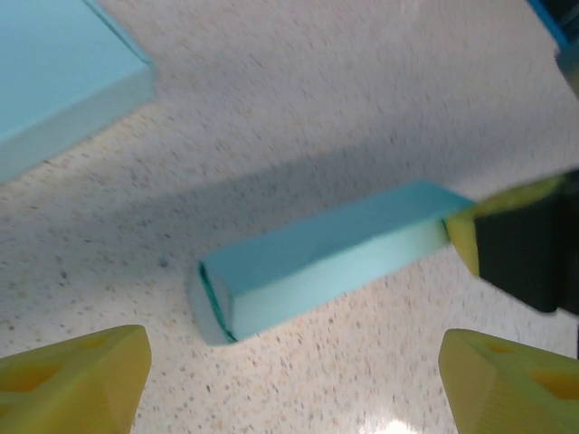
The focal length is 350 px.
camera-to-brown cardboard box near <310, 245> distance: No brown cardboard box in view.
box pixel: <326, 258>
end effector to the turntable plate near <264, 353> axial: Not in this picture.
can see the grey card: NO.
